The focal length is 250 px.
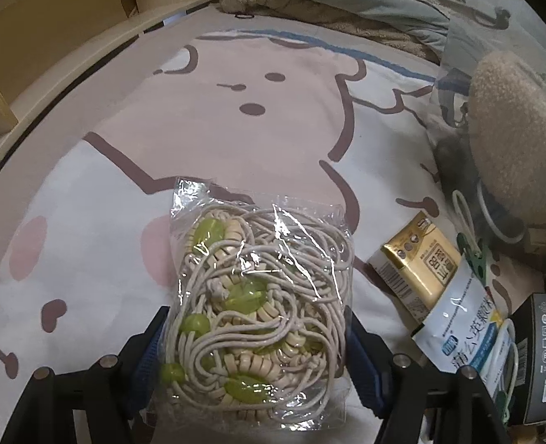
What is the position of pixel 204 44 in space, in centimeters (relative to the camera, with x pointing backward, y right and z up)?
(-26.9, -8.5, 23.9)

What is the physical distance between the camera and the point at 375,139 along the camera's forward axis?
0.219 meters

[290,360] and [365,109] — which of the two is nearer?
[290,360]

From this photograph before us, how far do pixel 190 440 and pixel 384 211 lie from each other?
190mm

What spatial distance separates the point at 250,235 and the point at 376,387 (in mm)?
82

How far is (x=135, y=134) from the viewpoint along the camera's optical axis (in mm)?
171

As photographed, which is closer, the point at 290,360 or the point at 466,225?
the point at 290,360

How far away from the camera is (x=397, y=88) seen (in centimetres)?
27.5

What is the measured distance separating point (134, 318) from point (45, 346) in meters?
0.064

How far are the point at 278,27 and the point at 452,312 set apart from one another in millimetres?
545

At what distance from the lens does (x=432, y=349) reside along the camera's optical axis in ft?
0.302

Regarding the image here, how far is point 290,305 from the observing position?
97 mm

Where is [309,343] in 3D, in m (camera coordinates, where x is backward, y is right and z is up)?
(-0.089, 0.015, -0.047)

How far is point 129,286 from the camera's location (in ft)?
0.387

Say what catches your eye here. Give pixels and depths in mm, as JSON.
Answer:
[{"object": "gold box", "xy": [415, 274], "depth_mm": 124}, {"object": "cartoon-print sheet", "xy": [238, 135], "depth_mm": 193}]

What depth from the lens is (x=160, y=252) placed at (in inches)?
5.17

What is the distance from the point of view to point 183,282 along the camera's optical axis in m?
0.103

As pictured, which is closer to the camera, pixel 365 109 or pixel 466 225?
pixel 466 225
